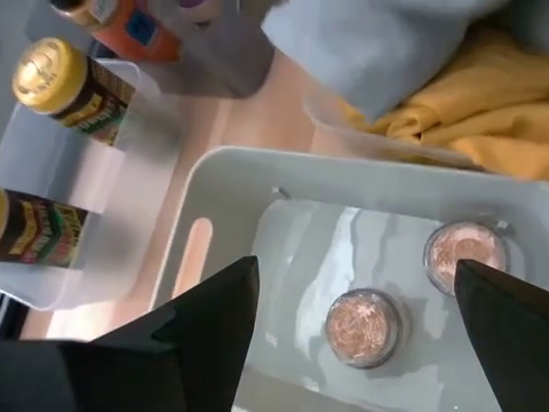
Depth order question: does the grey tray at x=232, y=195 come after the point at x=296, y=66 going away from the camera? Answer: No
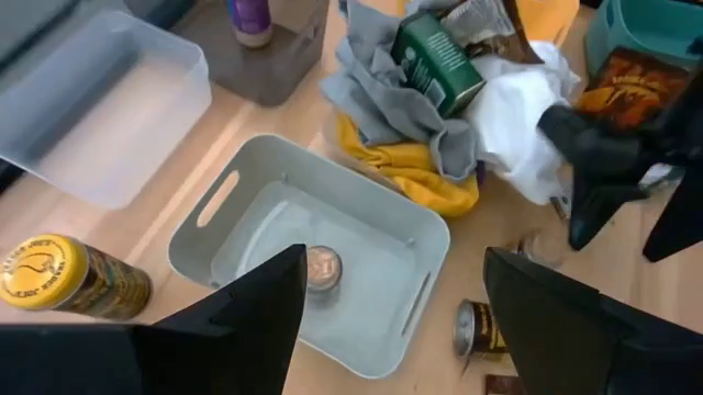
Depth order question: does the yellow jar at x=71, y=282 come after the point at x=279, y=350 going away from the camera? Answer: Yes
